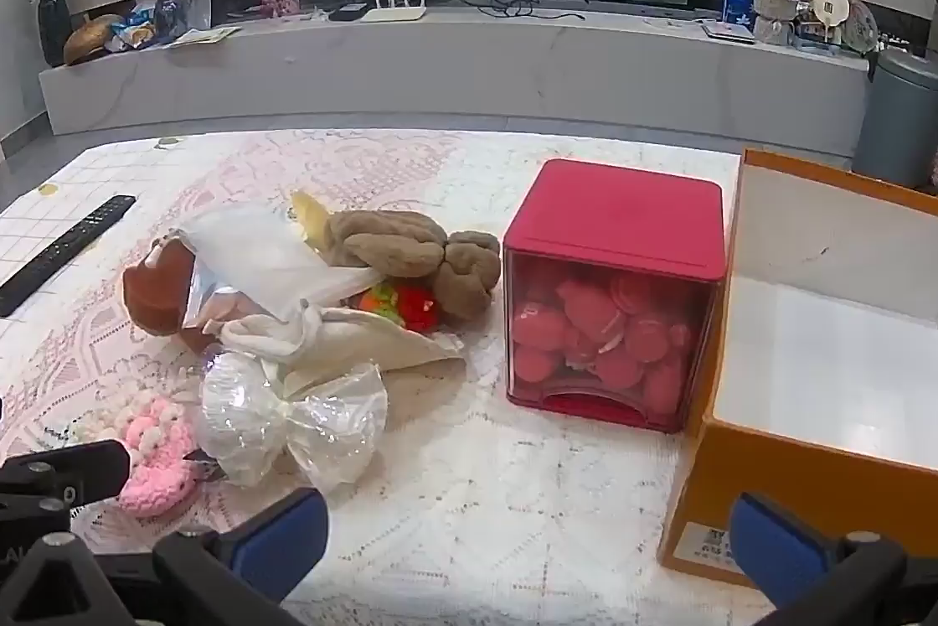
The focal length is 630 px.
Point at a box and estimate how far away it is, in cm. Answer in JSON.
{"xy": [613, 256], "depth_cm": 31.1}
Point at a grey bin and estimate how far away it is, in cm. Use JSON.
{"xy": [910, 89], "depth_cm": 133.9}
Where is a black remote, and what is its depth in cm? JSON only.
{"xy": [73, 240], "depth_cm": 52.3}
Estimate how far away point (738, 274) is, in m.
0.49
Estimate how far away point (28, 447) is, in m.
0.33
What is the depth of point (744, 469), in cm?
23.8
